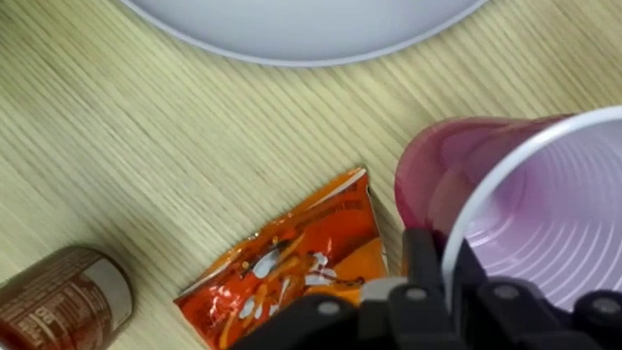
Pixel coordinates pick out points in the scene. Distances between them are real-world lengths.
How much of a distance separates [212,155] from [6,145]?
110mm

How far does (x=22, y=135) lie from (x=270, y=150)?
131 millimetres

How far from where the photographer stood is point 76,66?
310 millimetres

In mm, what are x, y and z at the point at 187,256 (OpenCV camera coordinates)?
(-66, 44, 322)

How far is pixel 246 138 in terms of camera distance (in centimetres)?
30.7

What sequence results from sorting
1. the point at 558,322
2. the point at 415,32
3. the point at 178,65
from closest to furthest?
the point at 558,322, the point at 415,32, the point at 178,65

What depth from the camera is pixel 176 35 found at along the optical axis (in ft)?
0.93

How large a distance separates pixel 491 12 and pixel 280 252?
0.15 m

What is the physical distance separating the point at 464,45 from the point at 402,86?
0.04 metres

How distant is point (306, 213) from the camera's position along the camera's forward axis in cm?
29.4

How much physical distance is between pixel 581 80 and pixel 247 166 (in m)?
0.17

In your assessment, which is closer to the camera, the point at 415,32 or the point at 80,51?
the point at 415,32

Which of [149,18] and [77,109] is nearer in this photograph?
[149,18]

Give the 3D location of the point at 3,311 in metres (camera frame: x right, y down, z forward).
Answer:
(-0.122, 0.054, 0.241)

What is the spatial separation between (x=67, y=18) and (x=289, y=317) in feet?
0.81

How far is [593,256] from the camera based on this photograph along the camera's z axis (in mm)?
206

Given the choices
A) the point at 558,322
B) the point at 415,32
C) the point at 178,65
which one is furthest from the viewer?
the point at 178,65

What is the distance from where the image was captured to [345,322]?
0.12m

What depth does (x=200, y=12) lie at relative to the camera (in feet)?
0.95

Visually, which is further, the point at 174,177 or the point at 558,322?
the point at 174,177

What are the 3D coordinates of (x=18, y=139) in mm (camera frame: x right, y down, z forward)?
(-152, -18, 320)

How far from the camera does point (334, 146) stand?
0.994 ft

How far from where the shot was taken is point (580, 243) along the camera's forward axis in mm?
213
